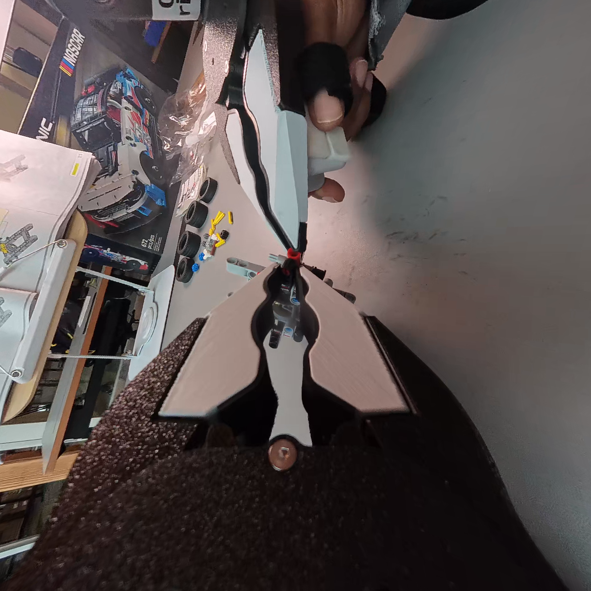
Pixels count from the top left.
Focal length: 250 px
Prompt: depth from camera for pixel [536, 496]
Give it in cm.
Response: about 10.0 cm

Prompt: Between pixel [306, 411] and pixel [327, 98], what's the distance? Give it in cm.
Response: about 19.0 cm

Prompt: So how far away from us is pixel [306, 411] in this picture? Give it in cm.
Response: about 17.5 cm

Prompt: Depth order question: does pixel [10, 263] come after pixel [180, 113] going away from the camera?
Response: no

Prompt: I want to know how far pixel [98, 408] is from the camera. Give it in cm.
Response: about 318.2 cm

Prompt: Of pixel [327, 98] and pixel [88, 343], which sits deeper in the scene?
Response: pixel [88, 343]

